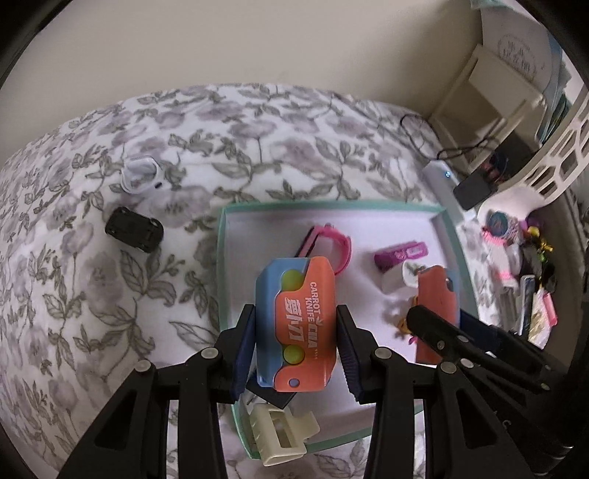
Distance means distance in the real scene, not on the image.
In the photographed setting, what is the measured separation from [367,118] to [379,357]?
42.1cm

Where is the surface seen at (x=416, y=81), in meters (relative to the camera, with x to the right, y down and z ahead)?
(0.302, -0.420, 0.371)

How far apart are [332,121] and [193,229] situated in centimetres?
28.0

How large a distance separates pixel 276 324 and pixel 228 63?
458mm

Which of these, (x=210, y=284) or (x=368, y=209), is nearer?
(x=210, y=284)

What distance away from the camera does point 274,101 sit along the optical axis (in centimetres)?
32.8

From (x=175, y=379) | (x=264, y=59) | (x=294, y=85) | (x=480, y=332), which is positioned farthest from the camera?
(x=294, y=85)

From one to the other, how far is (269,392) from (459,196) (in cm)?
36.2

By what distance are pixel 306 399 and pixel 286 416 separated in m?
0.03

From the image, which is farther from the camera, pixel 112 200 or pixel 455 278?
pixel 112 200

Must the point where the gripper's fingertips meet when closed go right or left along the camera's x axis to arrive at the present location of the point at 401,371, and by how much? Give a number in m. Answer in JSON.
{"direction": "right", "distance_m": 0.038}

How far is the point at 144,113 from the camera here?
0.916ft

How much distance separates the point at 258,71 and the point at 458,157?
18.85 inches

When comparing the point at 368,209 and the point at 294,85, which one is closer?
the point at 368,209

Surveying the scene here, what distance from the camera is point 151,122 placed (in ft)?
0.89

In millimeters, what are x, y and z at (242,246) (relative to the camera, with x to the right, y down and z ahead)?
(-51, -7, 223)

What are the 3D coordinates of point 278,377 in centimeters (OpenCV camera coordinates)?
(-0.7, 6.2, 10.0)

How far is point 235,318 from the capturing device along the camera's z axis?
0.20 meters

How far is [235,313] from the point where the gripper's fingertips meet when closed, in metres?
0.09

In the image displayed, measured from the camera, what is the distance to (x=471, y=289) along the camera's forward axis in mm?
227

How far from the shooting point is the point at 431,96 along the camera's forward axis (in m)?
0.41

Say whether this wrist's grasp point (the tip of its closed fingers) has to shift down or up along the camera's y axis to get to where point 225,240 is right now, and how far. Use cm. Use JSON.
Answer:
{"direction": "up", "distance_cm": 4.7}

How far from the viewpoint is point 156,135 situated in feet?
0.86

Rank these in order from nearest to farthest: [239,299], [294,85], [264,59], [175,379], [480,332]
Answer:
1. [175,379]
2. [480,332]
3. [239,299]
4. [264,59]
5. [294,85]

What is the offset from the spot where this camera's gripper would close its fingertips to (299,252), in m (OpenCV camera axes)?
(0.006, -0.035, 0.082)

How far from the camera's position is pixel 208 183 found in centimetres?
24.4

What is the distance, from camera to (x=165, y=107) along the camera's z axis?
0.29 metres
